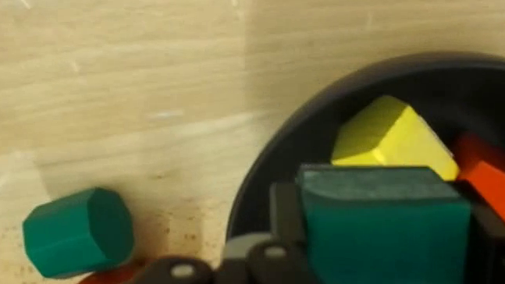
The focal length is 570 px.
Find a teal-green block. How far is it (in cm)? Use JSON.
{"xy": [384, 253], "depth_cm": 14.3}
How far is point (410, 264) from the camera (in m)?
0.14
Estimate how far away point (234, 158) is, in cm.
29.2
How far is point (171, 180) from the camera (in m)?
0.30
